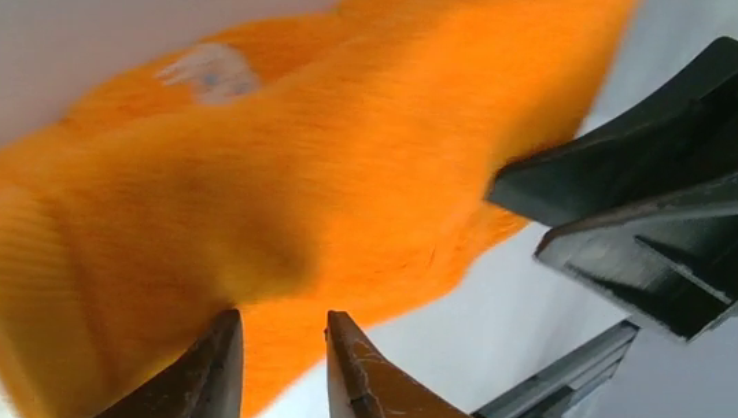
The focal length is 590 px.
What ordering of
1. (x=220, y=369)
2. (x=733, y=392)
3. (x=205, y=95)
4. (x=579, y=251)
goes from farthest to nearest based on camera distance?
(x=733, y=392), (x=579, y=251), (x=205, y=95), (x=220, y=369)

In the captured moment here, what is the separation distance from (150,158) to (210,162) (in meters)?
0.015

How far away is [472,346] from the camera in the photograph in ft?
1.186

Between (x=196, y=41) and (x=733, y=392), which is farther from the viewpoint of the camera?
(x=733, y=392)

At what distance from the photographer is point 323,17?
0.155m

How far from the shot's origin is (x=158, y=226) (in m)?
0.124

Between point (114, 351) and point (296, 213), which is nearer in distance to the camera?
point (114, 351)

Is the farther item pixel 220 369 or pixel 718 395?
pixel 718 395

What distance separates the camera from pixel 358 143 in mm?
157

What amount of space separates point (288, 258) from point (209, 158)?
0.039m

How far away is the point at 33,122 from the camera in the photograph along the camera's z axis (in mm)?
110

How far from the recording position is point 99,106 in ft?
0.378

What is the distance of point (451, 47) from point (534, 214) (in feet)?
0.377

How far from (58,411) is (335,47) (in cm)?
10.9

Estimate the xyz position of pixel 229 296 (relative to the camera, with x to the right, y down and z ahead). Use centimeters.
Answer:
(-3.6, 2.2, 14.6)

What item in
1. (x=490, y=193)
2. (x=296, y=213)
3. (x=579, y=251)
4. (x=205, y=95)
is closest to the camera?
(x=205, y=95)

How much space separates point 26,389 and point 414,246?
12.9 centimetres

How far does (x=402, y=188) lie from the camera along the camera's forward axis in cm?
18.2

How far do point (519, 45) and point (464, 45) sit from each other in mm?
31

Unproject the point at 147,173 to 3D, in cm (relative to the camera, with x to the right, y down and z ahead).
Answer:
(-4.6, -0.7, 11.8)

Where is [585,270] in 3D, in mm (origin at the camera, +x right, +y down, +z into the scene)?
(78, 23, 228)

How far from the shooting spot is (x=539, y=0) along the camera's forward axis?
196 millimetres

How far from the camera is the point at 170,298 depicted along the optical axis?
5.24 inches
